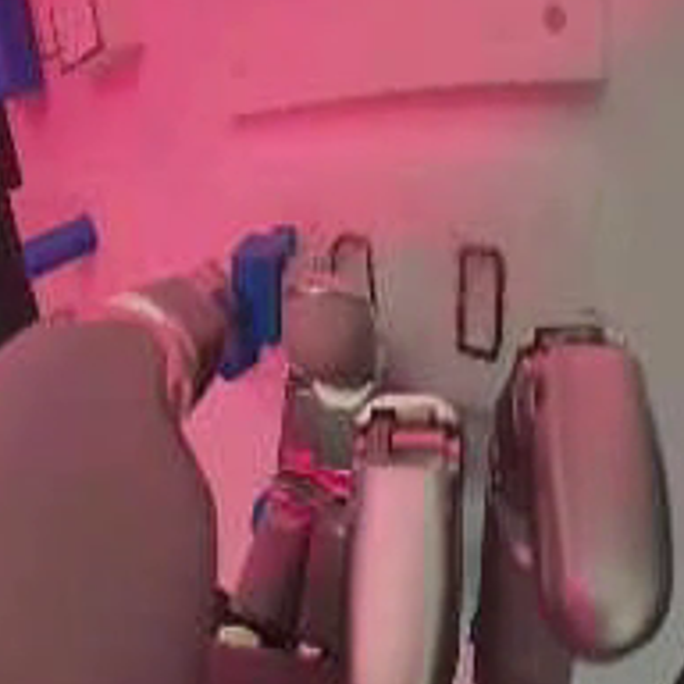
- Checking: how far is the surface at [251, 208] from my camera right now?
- 156 millimeters
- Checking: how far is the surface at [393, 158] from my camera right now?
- 123 millimeters
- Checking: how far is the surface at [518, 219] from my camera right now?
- 110 millimeters
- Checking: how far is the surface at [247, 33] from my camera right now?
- 130 millimeters
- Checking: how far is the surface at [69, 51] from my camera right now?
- 158 millimeters
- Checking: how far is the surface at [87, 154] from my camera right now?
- 203 millimeters
